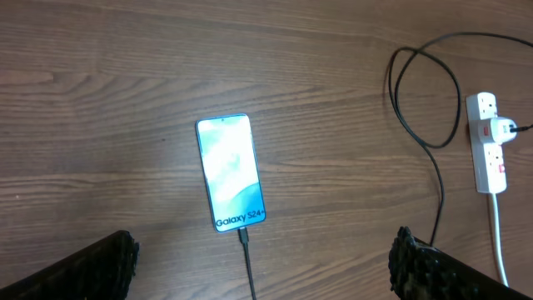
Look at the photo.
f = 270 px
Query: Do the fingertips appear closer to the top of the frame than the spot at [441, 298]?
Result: yes
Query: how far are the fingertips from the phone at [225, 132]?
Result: about 297 mm
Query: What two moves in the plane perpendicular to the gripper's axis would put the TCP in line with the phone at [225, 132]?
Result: 59 mm to the left; 72 mm down
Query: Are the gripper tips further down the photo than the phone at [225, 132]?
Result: yes
